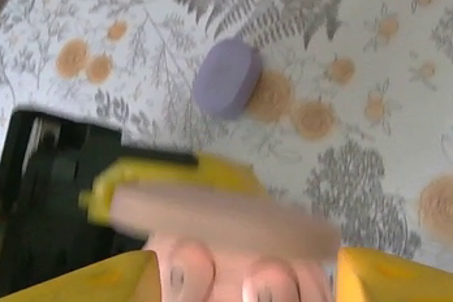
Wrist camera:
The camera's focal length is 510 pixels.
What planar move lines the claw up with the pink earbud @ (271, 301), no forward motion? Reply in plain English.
To face the pink earbud @ (271, 301) head-on, the hand should translate 0.7 cm to the right and 3.5 cm down.
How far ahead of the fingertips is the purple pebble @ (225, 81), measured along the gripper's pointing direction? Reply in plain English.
The forward distance from the fingertips along the gripper's pointing direction to the purple pebble @ (225, 81) is 26.3 cm.
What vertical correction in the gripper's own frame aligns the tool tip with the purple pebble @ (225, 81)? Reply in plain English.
The up/down move of the end effector in its own frame that lines it up with the purple pebble @ (225, 81) is 8.4 cm down.
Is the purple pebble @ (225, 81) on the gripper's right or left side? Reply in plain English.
To reach the purple pebble @ (225, 81), the hand has to go left.
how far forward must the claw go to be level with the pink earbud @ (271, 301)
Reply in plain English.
For the fingertips to be even with the pink earbud @ (271, 301), the arm must advance 2.4 cm.
